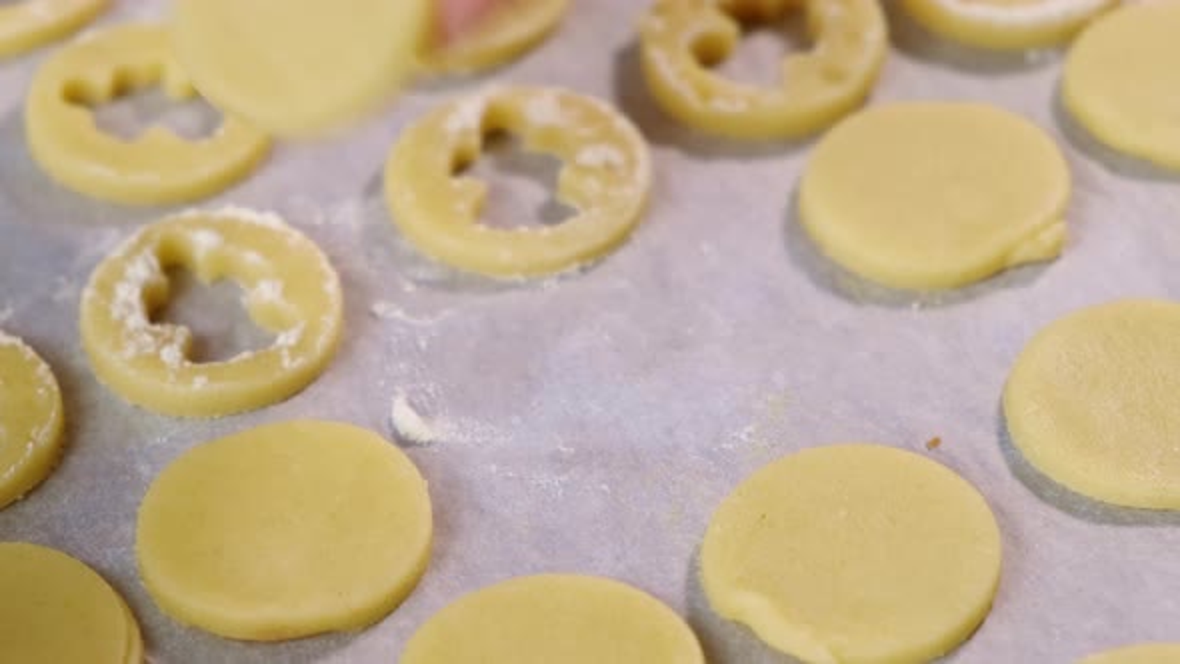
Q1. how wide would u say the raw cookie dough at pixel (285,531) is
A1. The estimated width of the raw cookie dough at pixel (285,531) is 0.051 meters.

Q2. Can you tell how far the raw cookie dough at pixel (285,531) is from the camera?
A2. The raw cookie dough at pixel (285,531) appears at a camera distance of 0.382 meters.

